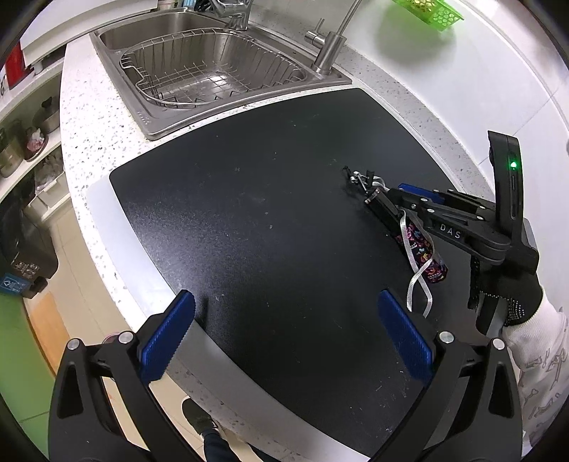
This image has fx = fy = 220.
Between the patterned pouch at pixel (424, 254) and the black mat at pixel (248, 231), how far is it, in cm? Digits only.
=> 17.3
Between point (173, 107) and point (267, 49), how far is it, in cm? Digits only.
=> 29.4
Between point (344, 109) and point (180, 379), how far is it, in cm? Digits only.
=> 37.2
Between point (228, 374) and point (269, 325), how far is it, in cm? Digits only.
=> 4.5
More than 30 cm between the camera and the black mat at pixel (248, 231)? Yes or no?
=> no
